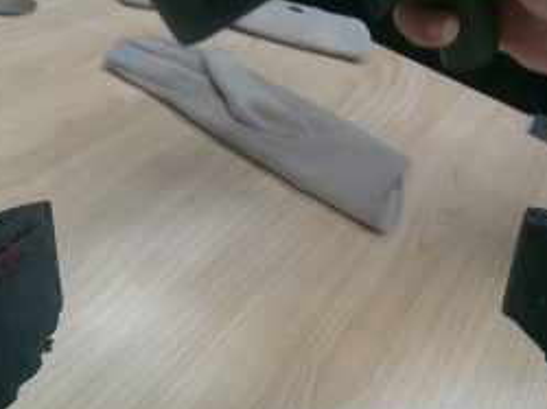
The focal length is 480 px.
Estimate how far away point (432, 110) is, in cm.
40.8
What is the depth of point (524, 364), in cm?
23.8
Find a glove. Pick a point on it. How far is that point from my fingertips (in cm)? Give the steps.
Where the fingertips would meet: pixel (279, 239), depth ≈ 11.4 cm
Glove: pixel (305, 143), depth ≈ 32.1 cm
Ahead = object depth - fingertip depth = 32.1 - 11.4 = 20.7 cm
Right of the fingertips ≈ 3.5 cm
Down from the fingertips ≈ -5.1 cm
Total distance = √(ahead² + right² + down²) = √(20.7² + 3.5² + (-5.1)²) = 21.6 cm
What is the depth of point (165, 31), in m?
0.420
